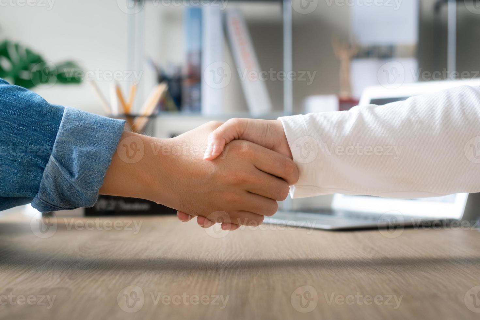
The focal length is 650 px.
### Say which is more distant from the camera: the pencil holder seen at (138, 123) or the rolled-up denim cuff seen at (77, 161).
pencil holder

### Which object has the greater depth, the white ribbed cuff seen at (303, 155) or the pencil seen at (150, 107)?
pencil

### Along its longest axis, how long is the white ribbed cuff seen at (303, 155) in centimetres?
9.8

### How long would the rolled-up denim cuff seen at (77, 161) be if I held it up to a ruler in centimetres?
12.0

